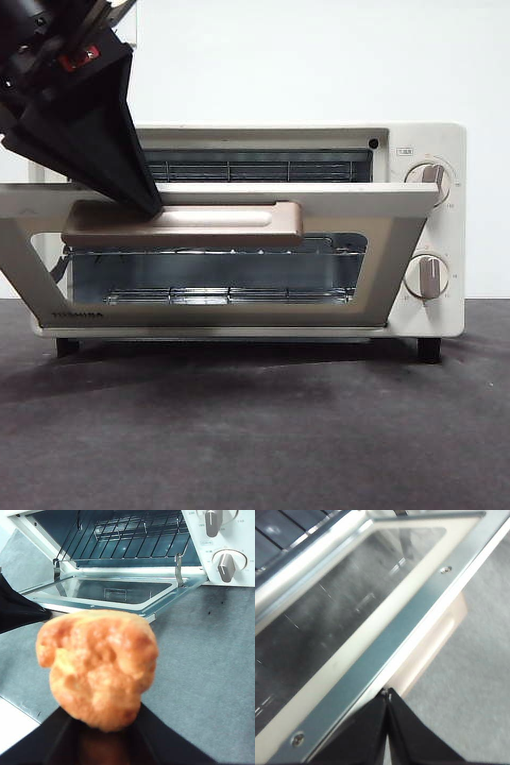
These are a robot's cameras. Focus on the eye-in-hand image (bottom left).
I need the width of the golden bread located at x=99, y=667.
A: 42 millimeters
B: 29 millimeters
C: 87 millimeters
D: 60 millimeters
A
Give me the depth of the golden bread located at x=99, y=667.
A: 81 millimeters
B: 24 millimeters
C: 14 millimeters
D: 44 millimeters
A
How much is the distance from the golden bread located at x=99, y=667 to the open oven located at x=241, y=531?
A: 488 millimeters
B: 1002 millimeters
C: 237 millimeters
C
